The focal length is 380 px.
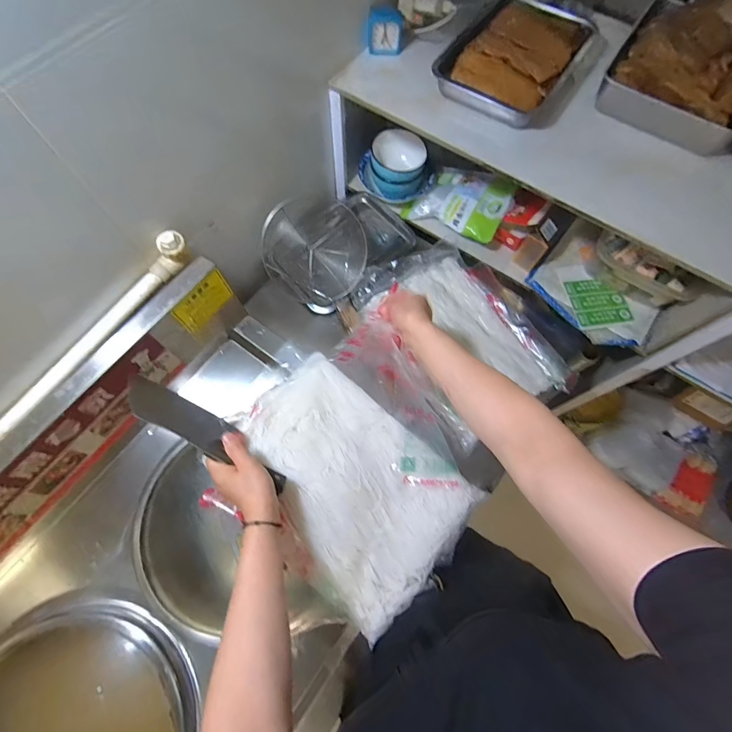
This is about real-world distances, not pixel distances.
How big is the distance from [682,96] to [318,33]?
663mm

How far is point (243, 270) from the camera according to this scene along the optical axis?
0.831 m

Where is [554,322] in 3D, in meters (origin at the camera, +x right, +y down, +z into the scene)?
(0.398, -0.091, 0.803)

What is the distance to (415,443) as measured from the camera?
605 mm

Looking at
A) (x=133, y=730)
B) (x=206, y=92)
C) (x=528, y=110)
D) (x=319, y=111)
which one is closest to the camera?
(x=133, y=730)

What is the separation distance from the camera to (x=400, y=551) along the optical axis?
21.62 inches

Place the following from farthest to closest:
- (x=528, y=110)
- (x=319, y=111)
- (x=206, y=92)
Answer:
(x=319, y=111), (x=206, y=92), (x=528, y=110)

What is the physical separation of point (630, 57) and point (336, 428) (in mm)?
818

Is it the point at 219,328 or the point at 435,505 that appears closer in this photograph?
the point at 435,505

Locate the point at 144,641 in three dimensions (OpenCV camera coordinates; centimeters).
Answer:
(-30.5, 38.0, 52.4)

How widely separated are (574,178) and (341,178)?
483 mm

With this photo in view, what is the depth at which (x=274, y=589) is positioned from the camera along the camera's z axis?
1.318 feet

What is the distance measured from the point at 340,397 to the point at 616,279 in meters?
0.619

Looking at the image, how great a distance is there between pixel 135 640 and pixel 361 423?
1.405 ft

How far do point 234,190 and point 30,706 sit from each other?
93.8 cm

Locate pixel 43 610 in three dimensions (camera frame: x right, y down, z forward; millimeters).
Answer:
(-479, 363, 565)

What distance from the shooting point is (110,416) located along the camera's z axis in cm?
57.1

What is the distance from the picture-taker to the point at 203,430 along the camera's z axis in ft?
1.700

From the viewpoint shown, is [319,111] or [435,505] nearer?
[435,505]

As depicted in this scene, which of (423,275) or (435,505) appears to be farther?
(423,275)

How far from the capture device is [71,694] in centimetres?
48.8

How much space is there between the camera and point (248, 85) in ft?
2.586

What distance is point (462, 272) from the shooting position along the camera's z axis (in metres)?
0.793
